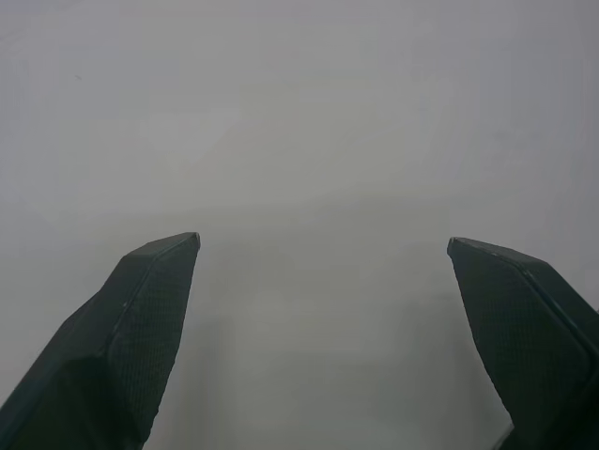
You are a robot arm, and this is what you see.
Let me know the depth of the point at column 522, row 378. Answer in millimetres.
Approximately 67 millimetres.
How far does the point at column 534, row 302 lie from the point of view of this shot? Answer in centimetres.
Approximately 6.6 centimetres.
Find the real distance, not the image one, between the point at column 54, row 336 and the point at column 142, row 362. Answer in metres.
Approximately 0.015 metres.
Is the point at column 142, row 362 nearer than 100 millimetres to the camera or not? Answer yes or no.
Yes.
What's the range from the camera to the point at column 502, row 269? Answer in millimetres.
Approximately 77 millimetres.
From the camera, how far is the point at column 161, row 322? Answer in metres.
Approximately 0.074 metres.
